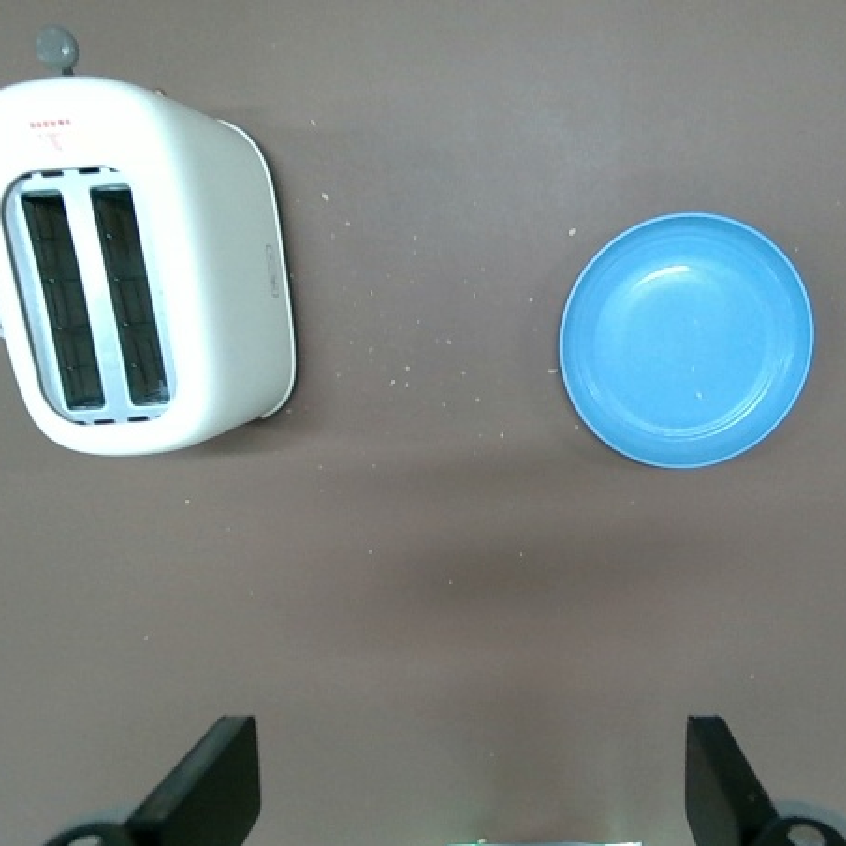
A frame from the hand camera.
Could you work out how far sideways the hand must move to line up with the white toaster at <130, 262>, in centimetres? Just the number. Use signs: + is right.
-24.0
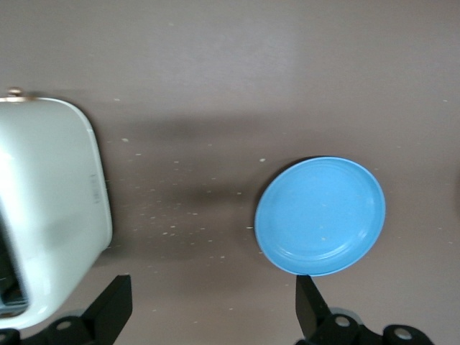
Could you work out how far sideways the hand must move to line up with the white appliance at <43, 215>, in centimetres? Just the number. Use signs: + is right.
-16.8
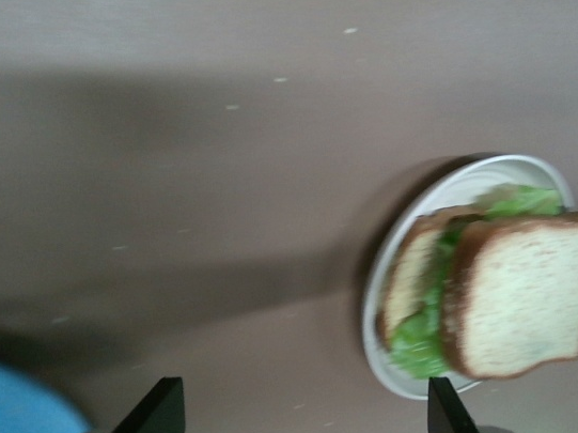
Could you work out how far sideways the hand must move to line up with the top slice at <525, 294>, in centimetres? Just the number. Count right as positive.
13.1
